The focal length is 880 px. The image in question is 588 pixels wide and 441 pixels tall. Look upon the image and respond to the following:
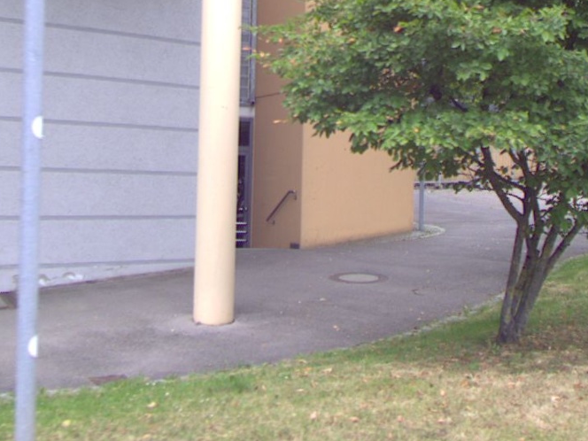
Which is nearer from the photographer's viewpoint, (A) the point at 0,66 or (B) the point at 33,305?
(B) the point at 33,305

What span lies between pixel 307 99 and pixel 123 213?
589 centimetres

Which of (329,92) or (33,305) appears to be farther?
(33,305)

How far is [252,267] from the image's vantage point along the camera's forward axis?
1170 cm

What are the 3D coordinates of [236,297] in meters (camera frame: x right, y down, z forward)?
(-0.63, 0.81, 9.58)

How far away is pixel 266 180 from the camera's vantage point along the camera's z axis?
15.7m

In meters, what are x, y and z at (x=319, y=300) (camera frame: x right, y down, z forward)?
(0.26, 0.82, 9.52)

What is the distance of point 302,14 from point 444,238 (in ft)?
25.7

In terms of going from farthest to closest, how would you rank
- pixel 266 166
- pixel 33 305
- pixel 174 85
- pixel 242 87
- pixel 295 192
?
pixel 266 166
pixel 295 192
pixel 174 85
pixel 33 305
pixel 242 87

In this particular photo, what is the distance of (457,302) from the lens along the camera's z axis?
942 centimetres

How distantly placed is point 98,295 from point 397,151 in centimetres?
519

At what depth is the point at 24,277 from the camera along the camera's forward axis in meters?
10.7

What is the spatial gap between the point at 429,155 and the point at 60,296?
5.52m

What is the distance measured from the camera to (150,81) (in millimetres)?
11574

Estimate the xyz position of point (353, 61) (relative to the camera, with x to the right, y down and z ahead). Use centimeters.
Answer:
(40, -104, 593)

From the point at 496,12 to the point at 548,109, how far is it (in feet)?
2.41

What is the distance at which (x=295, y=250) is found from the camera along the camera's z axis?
44.1 ft

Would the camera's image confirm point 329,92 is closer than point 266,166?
Yes

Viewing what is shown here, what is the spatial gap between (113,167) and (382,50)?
6.29 metres

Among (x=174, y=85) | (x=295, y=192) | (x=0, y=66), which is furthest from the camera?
(x=295, y=192)

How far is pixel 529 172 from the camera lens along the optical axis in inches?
238

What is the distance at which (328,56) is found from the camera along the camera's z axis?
6.48 metres

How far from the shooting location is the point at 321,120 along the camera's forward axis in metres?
6.08
